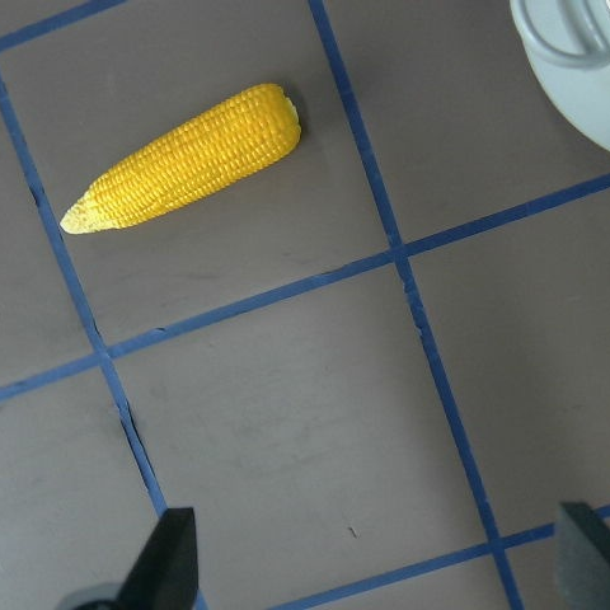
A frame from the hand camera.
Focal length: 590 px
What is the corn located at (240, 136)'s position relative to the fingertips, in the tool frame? left: 6.8 centimeters; up: 14.5 centimeters; forward: 24.0 centimeters
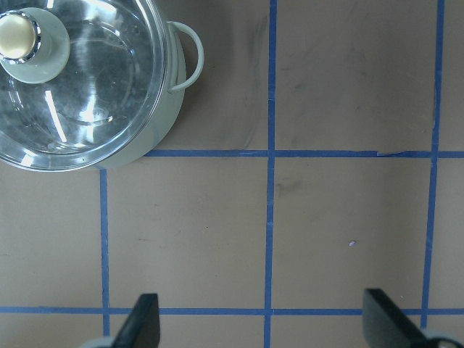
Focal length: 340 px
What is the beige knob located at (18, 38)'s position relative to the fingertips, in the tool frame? left: 19.8 centimeters; up: 16.3 centimeters; forward: 14.3 centimeters
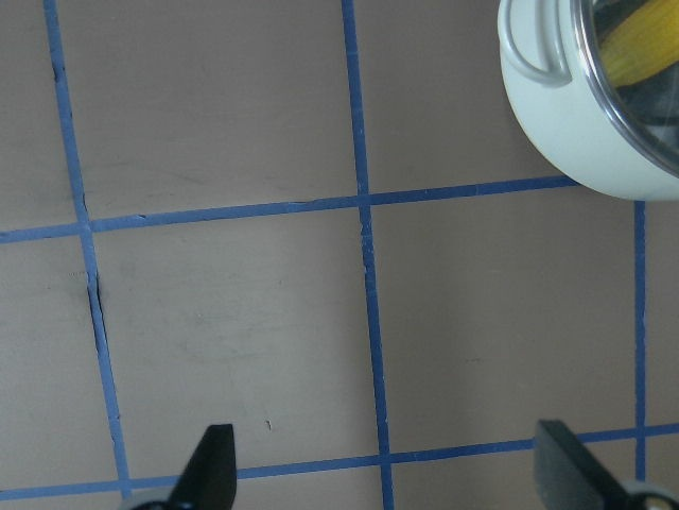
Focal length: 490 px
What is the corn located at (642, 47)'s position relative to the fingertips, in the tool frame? right: 19.1 centimeters; up: 18.1 centimeters; forward: 19.0 centimeters
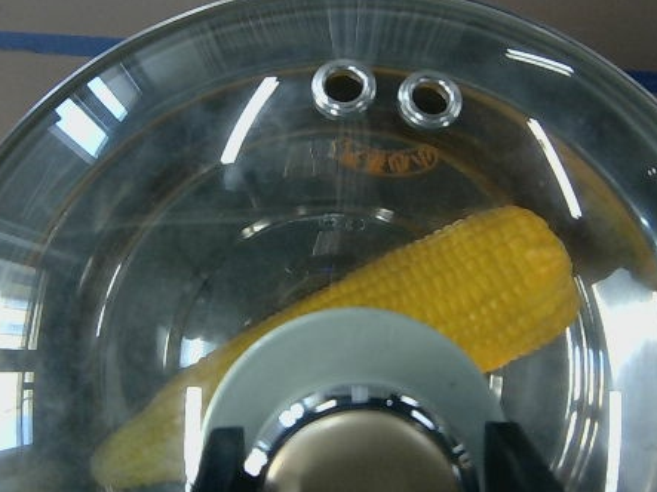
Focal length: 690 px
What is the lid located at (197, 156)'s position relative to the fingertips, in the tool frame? left: 4.9 centimeters; up: 6.9 centimeters; forward: 7.0 centimeters
